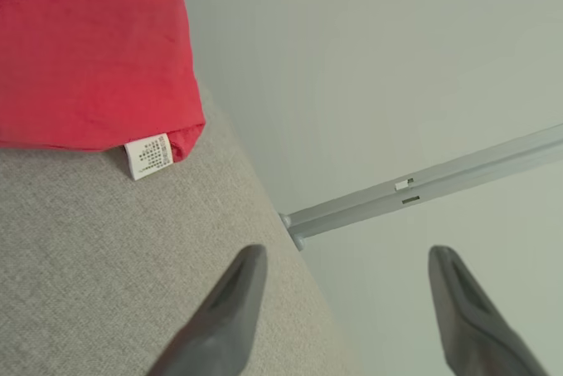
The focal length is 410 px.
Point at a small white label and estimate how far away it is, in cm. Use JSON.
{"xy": [152, 148], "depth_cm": 23.1}
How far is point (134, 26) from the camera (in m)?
0.18
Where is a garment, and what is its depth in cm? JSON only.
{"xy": [19, 47], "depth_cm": 13.2}
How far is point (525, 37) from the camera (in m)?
0.55
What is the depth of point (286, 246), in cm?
42.9
